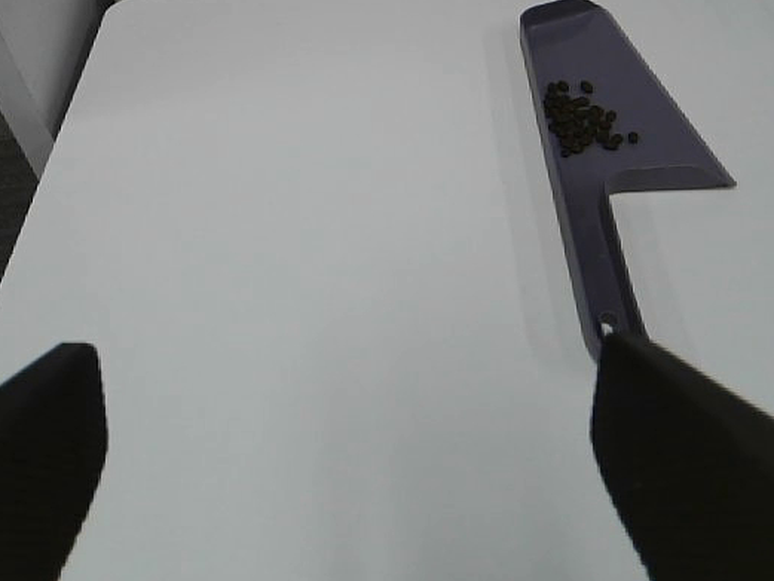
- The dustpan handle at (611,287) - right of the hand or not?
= Yep.
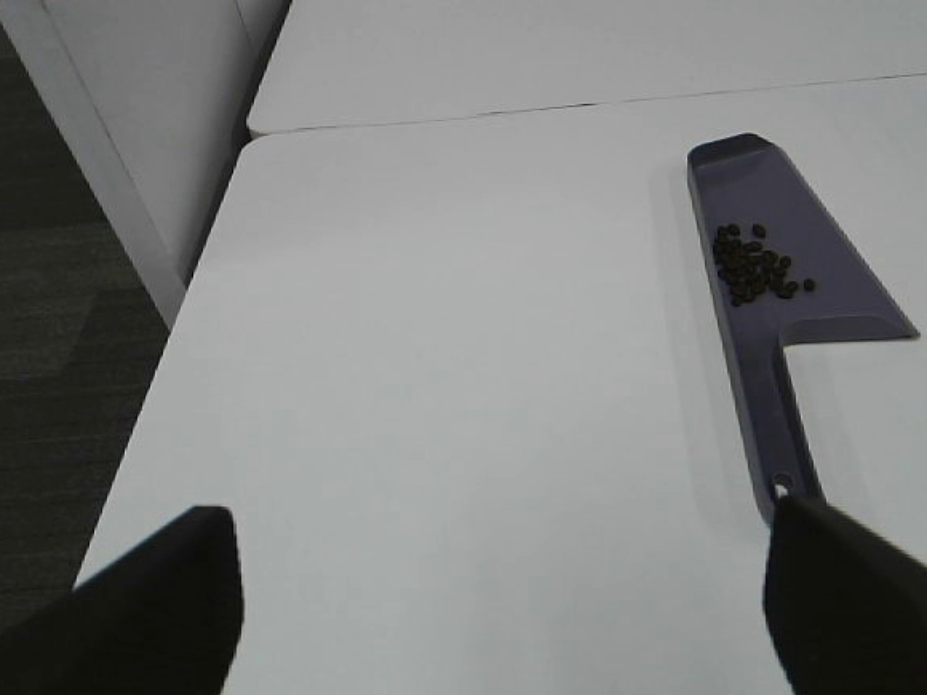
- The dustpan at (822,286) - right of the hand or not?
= Yep.
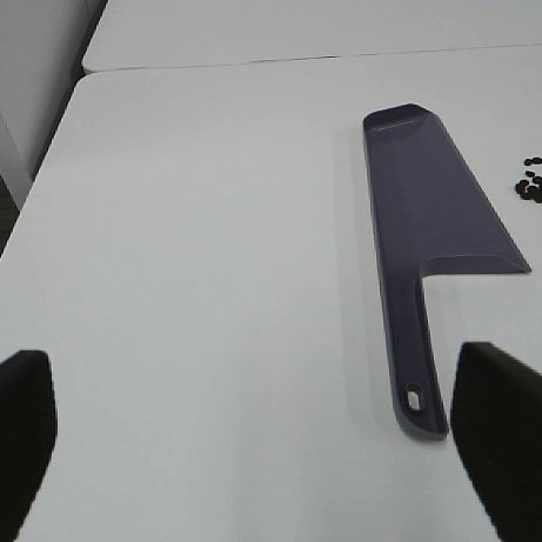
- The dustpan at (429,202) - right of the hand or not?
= Yep.
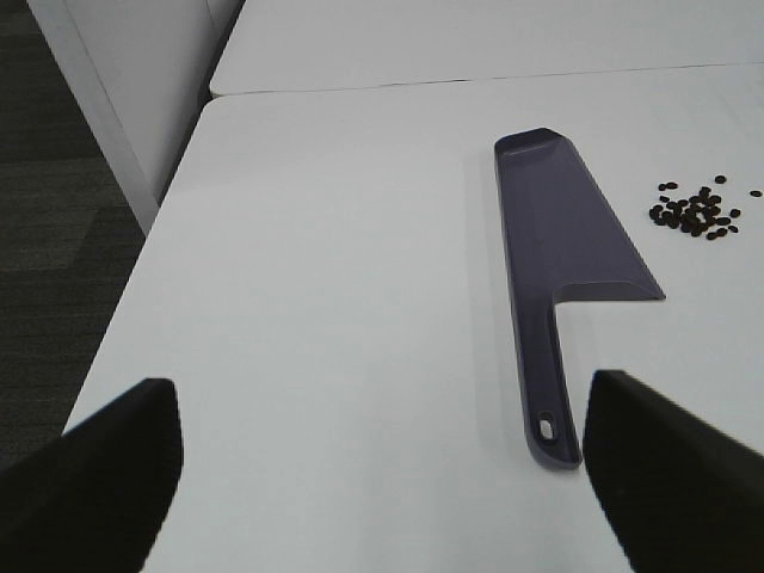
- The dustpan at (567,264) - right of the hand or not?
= Yep.
